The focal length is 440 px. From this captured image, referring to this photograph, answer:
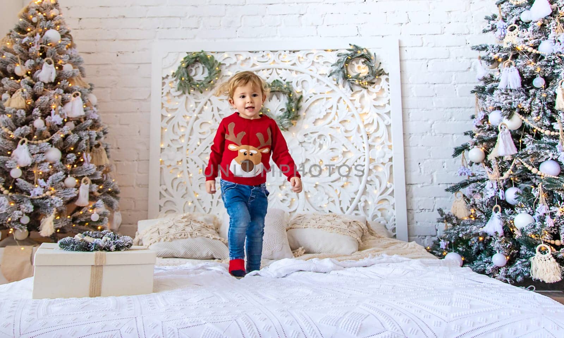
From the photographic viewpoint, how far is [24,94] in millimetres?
2459

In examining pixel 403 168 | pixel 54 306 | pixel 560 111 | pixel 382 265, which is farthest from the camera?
pixel 403 168

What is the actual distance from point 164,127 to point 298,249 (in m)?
1.35

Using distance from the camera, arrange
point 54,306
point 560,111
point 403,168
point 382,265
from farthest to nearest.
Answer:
point 403,168 → point 560,111 → point 382,265 → point 54,306

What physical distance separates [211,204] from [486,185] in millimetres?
1732

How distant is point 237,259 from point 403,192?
159 cm

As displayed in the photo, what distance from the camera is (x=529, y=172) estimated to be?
2332 millimetres

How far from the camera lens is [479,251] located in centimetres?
253

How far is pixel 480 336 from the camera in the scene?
3.23 ft

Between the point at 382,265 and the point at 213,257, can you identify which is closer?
the point at 382,265

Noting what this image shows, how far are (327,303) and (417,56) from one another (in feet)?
8.26

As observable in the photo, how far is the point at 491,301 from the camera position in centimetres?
112

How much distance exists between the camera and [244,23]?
321cm

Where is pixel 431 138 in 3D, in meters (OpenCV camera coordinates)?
(1.06, -0.21, 3.11)

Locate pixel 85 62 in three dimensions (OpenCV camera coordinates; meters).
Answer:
(-1.42, -0.77, 3.18)

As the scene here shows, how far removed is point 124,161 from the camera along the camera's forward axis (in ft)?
10.2

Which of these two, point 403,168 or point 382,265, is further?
point 403,168

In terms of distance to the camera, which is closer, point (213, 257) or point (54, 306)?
point (54, 306)

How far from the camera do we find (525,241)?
2221 mm

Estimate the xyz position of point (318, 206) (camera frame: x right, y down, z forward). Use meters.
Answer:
(0.25, 0.26, 3.04)

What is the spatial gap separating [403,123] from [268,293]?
2.19 meters

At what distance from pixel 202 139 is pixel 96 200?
82 centimetres

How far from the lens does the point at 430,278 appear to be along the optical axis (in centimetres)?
145
